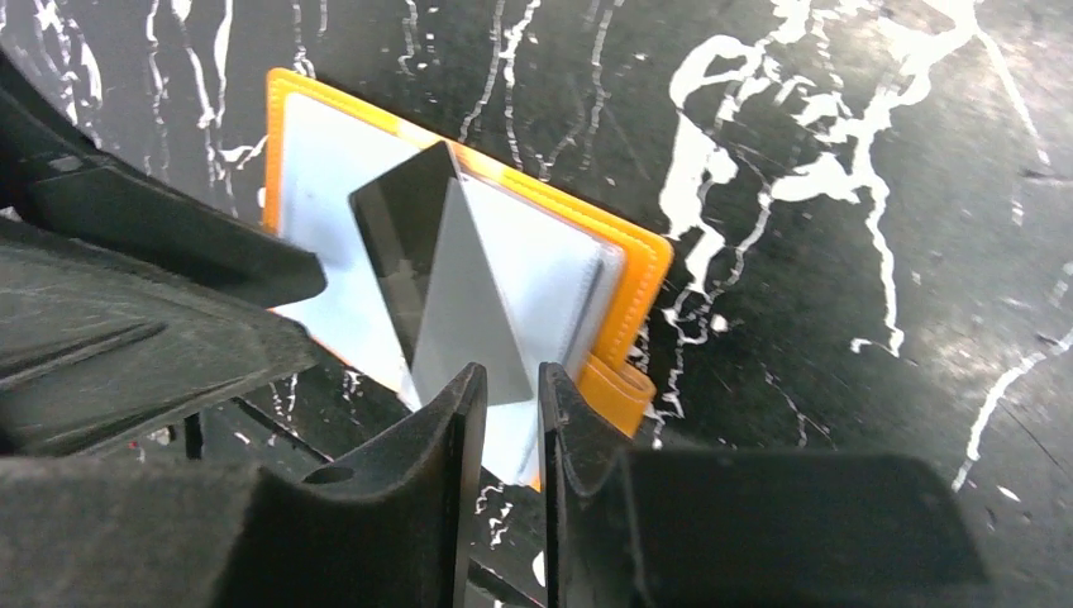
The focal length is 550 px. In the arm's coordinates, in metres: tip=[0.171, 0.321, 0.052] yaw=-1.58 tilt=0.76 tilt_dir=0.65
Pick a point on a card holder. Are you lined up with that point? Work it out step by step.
Card holder: pixel (616, 386)
Where the gripper would land, going straight down: (547, 348)
Gap right in the image ≈ 0.021 m
Gap up in the image ≈ -0.011 m
Image right, in the arm's axes = (cos(yaw), sin(yaw)) = (cos(-1.58), sin(-1.58)) = (-0.009, -1.000)
Image up, in the arm's axes = (-sin(yaw), cos(yaw)) = (1.000, -0.009)
Move = gap right × image right + gap up × image up = 0.021 × (-0.009, -1.000) + (-0.011) × (1.000, -0.009) = (-0.011, -0.021) m
New position = tip + move = (0.171, 0.321) + (-0.011, -0.021) = (0.160, 0.300) m
Length of the move = √((-0.011)² + (-0.021)²) = 0.024 m
Lined up (within 0.02 m)? 0.024 ≥ 0.02, so no
